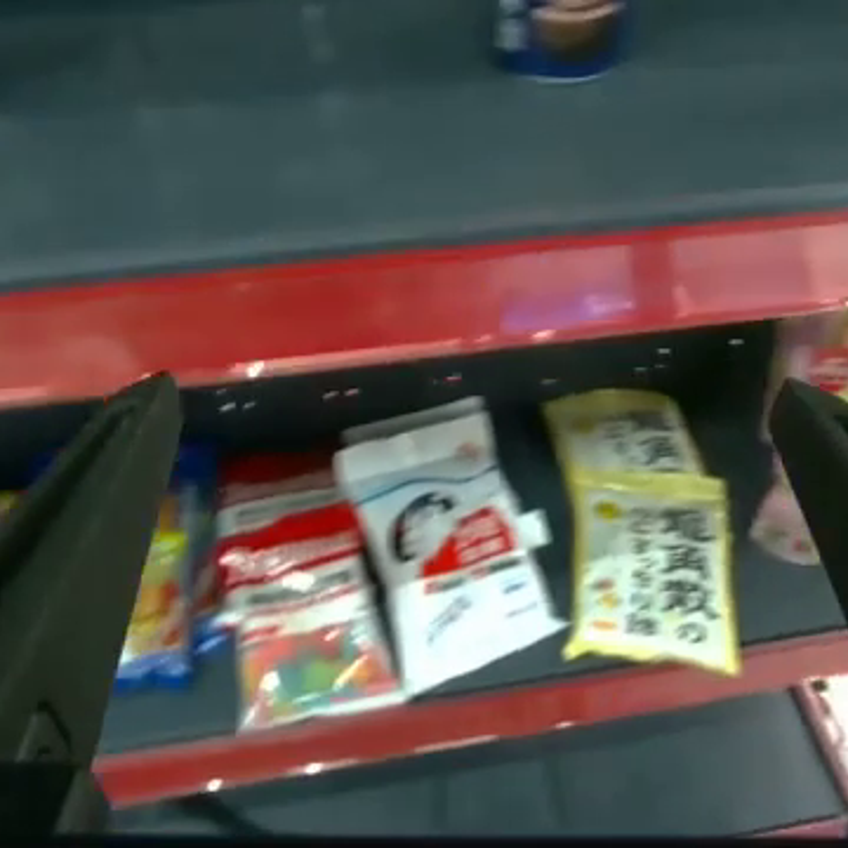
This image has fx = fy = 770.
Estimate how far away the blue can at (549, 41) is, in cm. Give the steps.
Actual size ≈ 6.3 cm
Opposite edges: (495, 41), (623, 41)
Size in the image = 623 - 495 = 128 px
Depth = focal length * actual size / size in the image = 770 * 6.3 / 128 = 37.9 cm
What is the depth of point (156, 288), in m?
0.273
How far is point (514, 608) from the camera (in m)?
0.617
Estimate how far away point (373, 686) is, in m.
0.589
